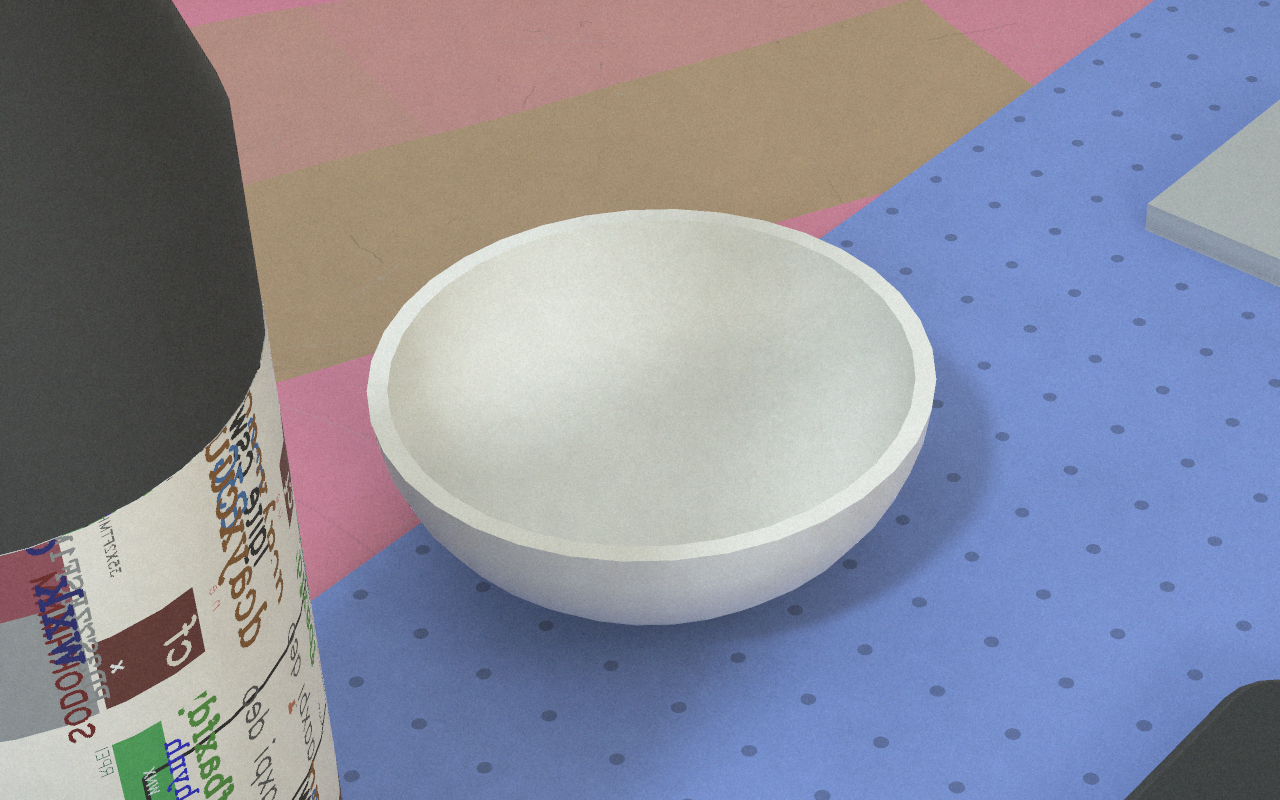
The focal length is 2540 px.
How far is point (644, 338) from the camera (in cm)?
41.0
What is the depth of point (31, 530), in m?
0.22
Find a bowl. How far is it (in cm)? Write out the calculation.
Pixel: (652, 411)
Edge pixels: (370, 417), (929, 417)
Apparent size = 929 - 370 = 559 px
Actual size: about 8.1 cm
Distance = focal length * actual size / apparent size = 2540 * 8.1 / 559 = 36.8 cm
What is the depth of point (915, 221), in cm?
45.4
